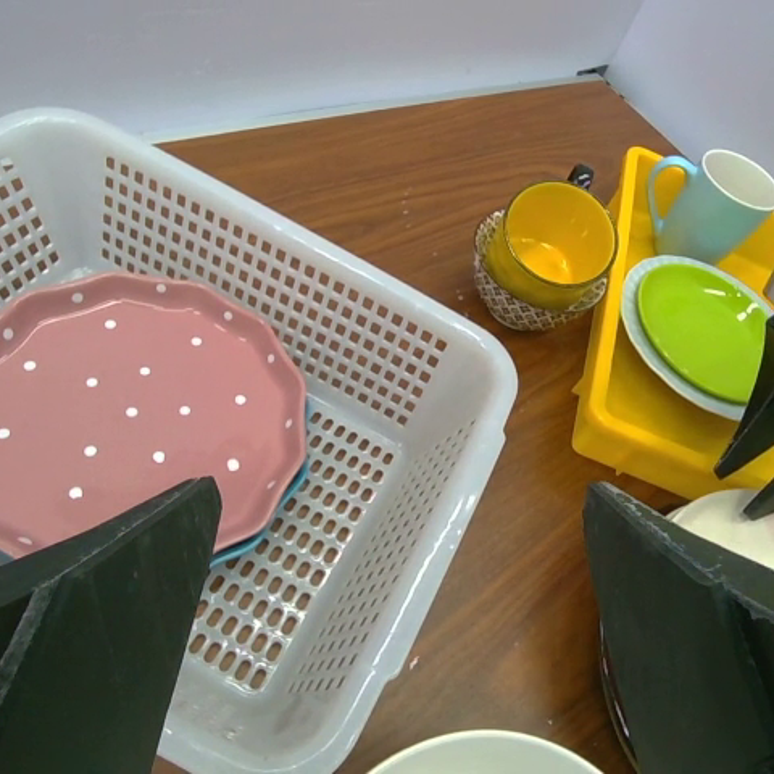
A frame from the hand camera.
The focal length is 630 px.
(1) Which is closer to the gripper's fingertips, the plastic bin near column 44, row 197 or the cream-pink plate near column 112, row 387? Format: JSON
Solution: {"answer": "cream-pink plate"}
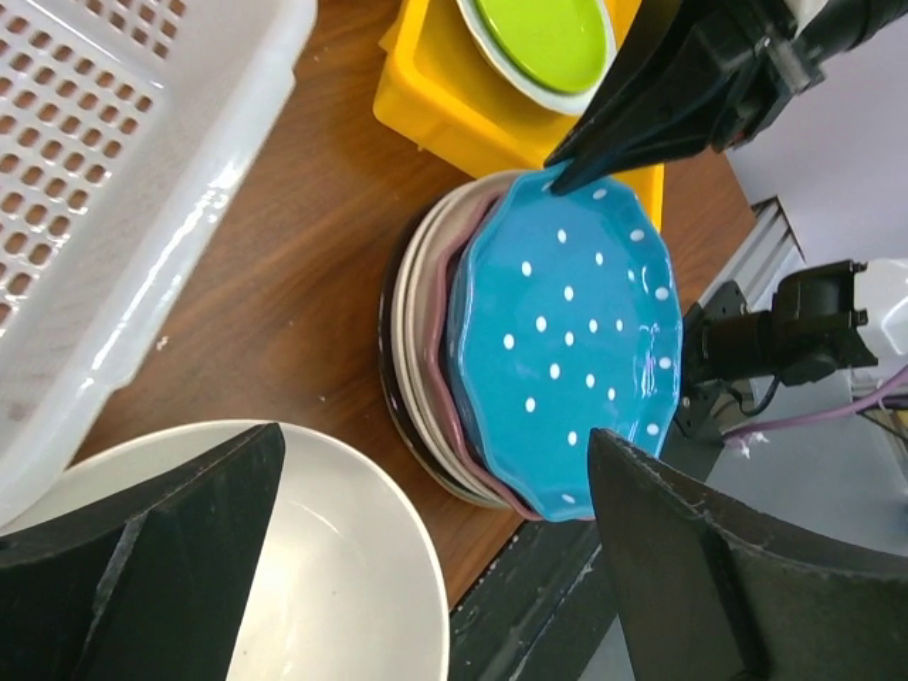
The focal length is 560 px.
(2) Which is closer to the gripper's fingertips, the blue dotted plate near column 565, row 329 or the white plastic bin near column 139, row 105? Format: JSON
Solution: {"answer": "blue dotted plate"}
